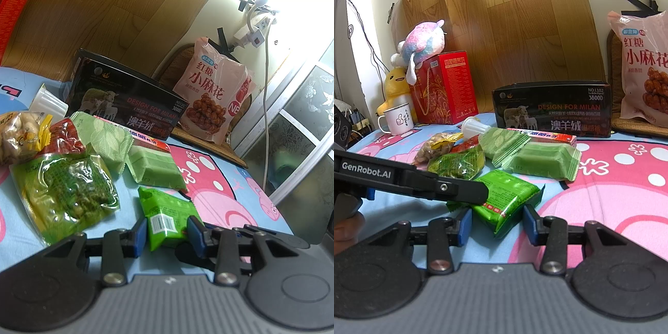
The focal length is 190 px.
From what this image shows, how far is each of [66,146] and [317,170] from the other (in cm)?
62.6

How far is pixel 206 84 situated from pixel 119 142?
311mm

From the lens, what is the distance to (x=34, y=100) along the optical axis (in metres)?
0.158

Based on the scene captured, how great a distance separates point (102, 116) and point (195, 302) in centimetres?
26.1

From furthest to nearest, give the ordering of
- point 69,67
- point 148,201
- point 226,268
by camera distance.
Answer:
1. point 69,67
2. point 148,201
3. point 226,268

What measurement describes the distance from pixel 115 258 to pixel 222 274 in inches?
1.68

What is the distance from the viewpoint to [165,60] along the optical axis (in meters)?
0.428

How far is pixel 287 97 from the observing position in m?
0.581

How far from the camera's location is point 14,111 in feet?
0.382

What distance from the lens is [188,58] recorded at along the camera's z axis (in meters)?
0.426

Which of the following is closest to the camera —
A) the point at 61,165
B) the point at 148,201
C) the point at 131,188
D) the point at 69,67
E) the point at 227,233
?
the point at 227,233

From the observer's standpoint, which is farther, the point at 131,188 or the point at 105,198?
the point at 131,188

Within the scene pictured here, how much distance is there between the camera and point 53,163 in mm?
134

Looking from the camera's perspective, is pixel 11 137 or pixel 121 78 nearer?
pixel 11 137

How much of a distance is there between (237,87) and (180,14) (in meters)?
0.238

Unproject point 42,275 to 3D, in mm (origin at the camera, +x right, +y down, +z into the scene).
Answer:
(-46, 39, 51)

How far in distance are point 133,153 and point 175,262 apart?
0.130 meters

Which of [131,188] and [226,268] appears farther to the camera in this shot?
[131,188]

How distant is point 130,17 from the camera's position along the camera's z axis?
30.6 cm

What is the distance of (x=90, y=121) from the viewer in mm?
197

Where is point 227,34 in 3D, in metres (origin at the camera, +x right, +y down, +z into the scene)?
(0.165, -0.373, 0.421)

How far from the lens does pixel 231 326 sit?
36 millimetres

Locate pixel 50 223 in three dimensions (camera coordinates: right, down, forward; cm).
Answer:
(-7.9, 3.7, 10.8)
